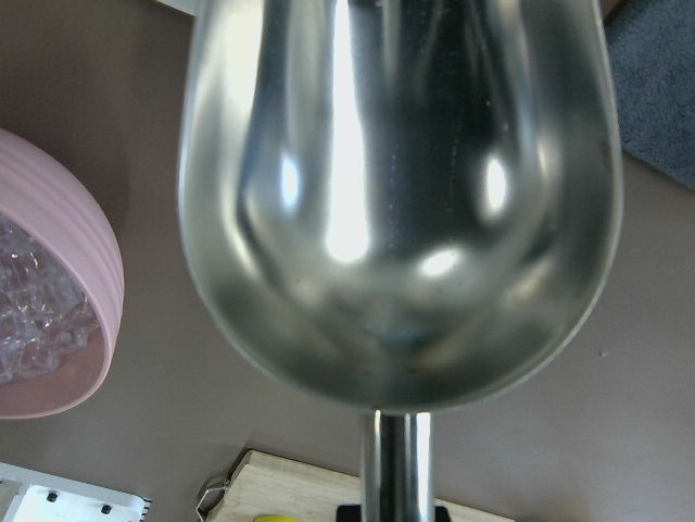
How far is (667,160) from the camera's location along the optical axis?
0.295 metres

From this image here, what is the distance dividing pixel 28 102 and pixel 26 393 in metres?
0.184

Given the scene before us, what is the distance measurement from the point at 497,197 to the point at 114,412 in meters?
0.459

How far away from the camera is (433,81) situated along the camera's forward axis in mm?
158

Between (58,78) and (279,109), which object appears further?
(58,78)

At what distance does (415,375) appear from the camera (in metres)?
0.135

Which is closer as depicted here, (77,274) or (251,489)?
(77,274)

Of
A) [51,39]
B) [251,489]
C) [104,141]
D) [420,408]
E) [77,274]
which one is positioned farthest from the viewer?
[251,489]

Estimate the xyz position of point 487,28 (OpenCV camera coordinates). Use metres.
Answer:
(0.044, -0.073, 0.159)

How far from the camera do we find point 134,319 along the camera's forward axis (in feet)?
1.321

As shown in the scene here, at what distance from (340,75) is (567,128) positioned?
8.1 centimetres

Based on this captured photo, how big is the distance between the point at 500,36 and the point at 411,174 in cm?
5.5

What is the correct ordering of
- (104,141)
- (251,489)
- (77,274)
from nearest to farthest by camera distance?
(77,274), (104,141), (251,489)

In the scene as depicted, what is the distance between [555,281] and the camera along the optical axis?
16.2 centimetres

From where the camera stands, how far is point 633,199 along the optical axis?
31.6 cm

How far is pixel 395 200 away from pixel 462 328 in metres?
0.042

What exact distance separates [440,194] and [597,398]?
14.75 inches

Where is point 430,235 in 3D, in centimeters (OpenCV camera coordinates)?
(2.5, -0.7, 15.1)

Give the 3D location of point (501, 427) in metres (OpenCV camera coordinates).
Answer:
(0.144, 0.160, 0.476)

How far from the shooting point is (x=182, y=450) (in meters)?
0.525

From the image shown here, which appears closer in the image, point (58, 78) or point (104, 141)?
point (58, 78)

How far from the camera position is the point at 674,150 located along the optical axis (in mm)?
291

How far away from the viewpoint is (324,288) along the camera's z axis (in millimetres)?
145
